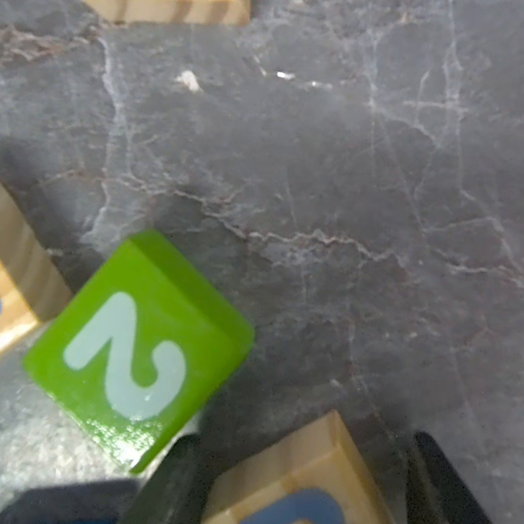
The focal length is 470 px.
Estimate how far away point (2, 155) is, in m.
0.098
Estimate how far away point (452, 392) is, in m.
0.098
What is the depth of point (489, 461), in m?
0.098
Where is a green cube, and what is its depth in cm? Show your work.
Position in the image: (147, 342)
Edge pixels: (79, 291), (202, 407)
Apparent span = sqrt((202 - 79)^2 + (407 - 291)^2) = 169 px
Real span ≈ 2.9 cm
Depth = focal length * real span / apparent span = 470 * 2.9 / 169 = 8.1 cm
